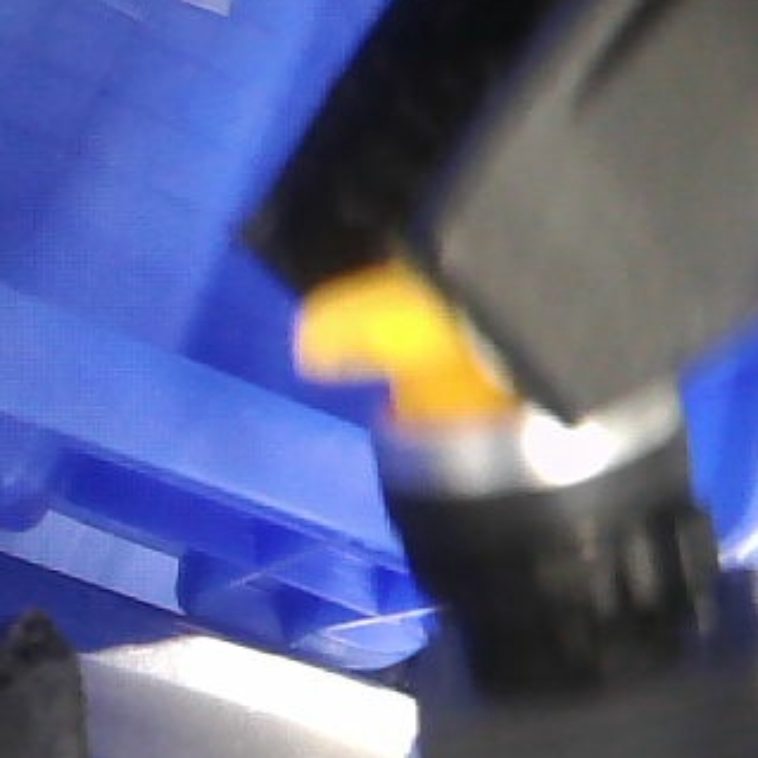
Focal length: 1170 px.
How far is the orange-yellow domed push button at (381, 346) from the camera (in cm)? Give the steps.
True size ≈ 1.6 cm
Edges: (334, 281), (435, 421)
Size in the image = √((435 − 334)² + (421 − 281)²) = 173 px
Distance from the camera = focal length × true size ÷ size in the image = 1170 × 1.6 ÷ 173 = 10.8 cm
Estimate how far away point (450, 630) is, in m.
0.12
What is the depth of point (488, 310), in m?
0.10
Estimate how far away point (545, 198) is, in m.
0.09
